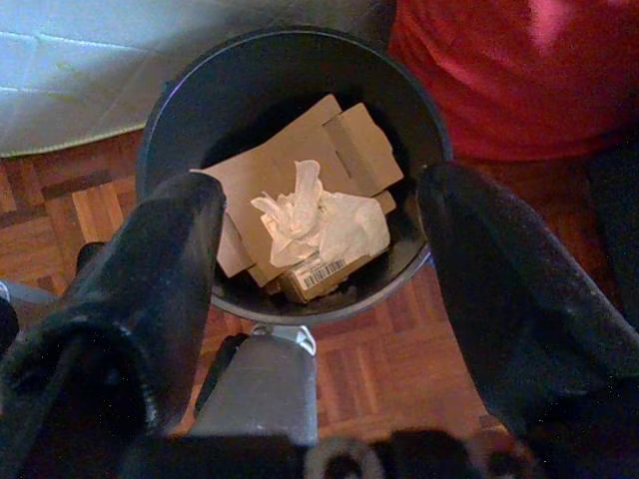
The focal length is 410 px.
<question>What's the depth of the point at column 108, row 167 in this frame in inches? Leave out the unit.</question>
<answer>27.4</answer>
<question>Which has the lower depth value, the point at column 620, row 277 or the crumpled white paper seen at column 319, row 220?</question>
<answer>crumpled white paper seen at column 319, row 220</answer>
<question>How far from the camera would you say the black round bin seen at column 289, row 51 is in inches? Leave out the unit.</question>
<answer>16.8</answer>
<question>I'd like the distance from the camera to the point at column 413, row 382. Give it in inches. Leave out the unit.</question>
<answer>26.5</answer>
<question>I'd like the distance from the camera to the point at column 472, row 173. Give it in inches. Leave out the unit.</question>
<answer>3.3</answer>
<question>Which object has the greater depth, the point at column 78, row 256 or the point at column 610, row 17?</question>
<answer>point at column 78, row 256</answer>
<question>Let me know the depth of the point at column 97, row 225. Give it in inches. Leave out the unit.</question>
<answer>27.4</answer>
